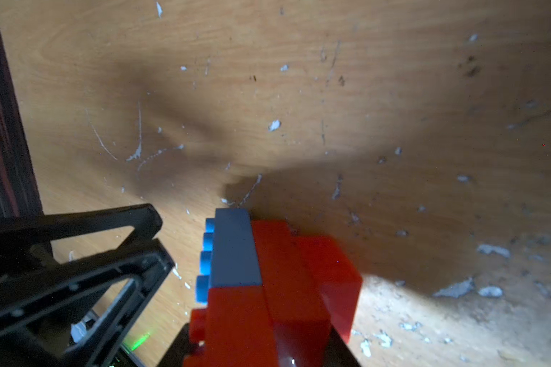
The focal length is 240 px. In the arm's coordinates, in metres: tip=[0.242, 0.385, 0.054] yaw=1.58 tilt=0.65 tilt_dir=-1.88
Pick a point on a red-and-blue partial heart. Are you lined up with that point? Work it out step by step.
Red-and-blue partial heart: pixel (258, 293)
Going straight down, the gripper lands at: (299, 276)
Offset right in the image ≈ 0.007 m (measured in the arm's xy plane; from this camera angle, the point appears left of the landing spot)
Offset up in the image ≈ 0.023 m (measured in the arm's xy plane; from this camera angle, the point appears below the landing spot)
Image right, in the arm's axes = (cos(yaw), sin(yaw)) = (cos(1.58), sin(1.58)) = (-0.009, 1.000)
Image up, in the arm's axes = (-sin(yaw), cos(yaw)) = (-1.000, -0.009)
Move = offset right · image right + offset up · image up = 0.007 · (-0.009, 1.000) + 0.023 · (-1.000, -0.009) = (-0.023, 0.007) m
Target = tip + move = (0.242, 0.385) + (-0.023, 0.007) = (0.219, 0.392) m
Length of the move = √((-0.023)² + 0.007²) = 0.024 m
Lined up (within 0.02 m)? 0.024 ≥ 0.02, so no
